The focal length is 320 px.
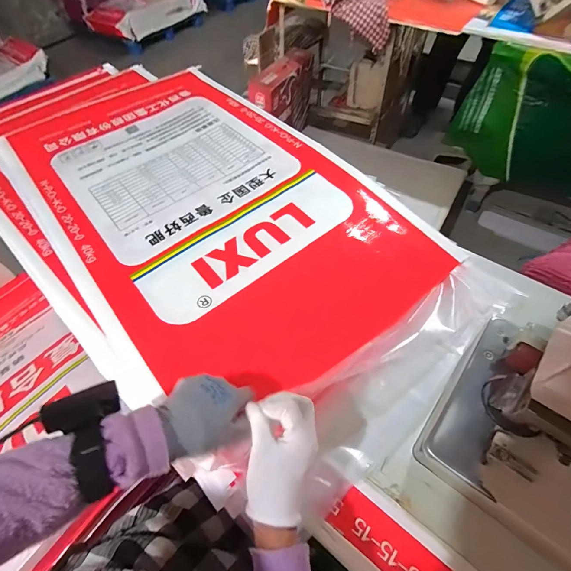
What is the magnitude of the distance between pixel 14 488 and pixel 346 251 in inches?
20.29

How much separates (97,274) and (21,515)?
0.372 metres

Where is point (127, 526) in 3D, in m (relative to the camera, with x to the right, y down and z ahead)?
(-0.230, 0.351, 0.453)

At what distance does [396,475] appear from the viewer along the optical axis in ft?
1.386

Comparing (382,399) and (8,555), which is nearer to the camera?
(8,555)

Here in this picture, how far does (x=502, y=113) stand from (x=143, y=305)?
1.563m

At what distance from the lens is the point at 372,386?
0.471 metres

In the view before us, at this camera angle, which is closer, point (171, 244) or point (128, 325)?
point (128, 325)

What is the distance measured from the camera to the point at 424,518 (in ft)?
1.300

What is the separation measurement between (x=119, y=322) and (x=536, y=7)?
1598 mm

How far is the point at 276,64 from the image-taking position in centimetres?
143.5

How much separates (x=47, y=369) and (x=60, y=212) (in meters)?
0.363

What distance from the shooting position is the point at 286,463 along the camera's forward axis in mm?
319

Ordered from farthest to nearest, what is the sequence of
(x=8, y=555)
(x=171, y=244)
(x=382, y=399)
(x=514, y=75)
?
(x=514, y=75) → (x=171, y=244) → (x=382, y=399) → (x=8, y=555)

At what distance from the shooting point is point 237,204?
631 mm

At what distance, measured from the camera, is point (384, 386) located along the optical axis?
0.473 meters

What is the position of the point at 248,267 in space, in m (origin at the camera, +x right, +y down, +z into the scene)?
(-0.062, -0.030, 0.542)

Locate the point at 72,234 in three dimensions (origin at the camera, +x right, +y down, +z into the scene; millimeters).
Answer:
(-400, -96, 586)

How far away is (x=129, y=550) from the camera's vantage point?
0.400 m

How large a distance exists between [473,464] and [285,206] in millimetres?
487

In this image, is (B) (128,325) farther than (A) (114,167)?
No

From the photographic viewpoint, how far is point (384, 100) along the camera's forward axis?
156.8 cm

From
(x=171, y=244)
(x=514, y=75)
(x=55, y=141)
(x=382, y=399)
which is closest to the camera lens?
(x=382, y=399)
